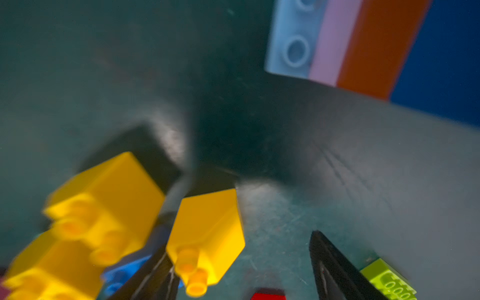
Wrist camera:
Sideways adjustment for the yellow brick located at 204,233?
Left 16 millimeters.
